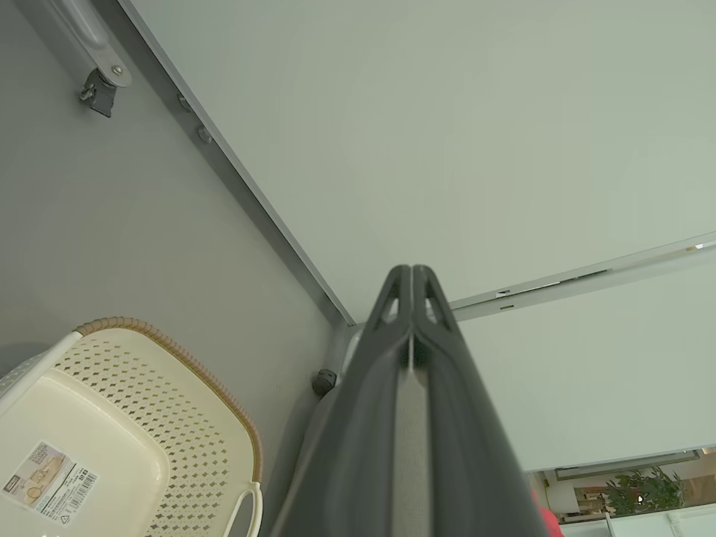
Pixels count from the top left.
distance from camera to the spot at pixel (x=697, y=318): 82.1 cm
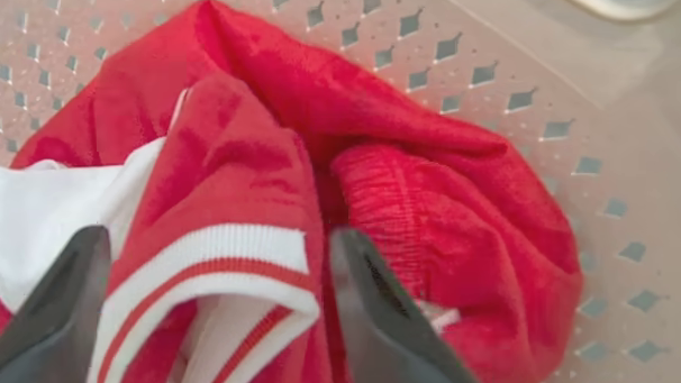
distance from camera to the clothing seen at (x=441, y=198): 16.3 cm
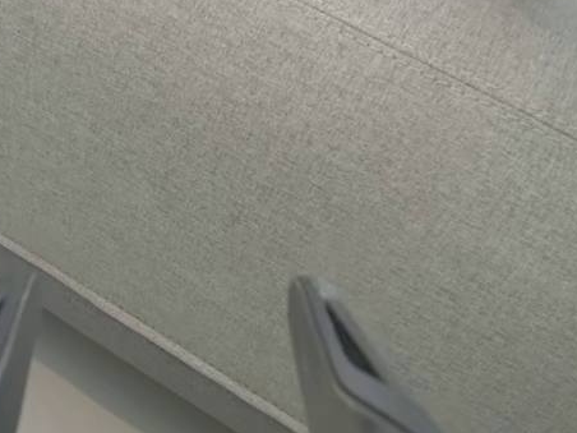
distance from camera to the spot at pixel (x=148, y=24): 30.5 cm
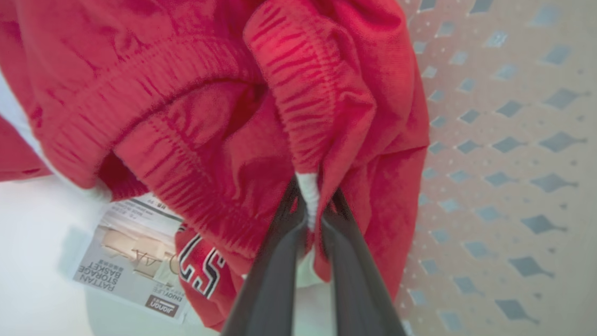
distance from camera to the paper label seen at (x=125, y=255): 13.8 cm
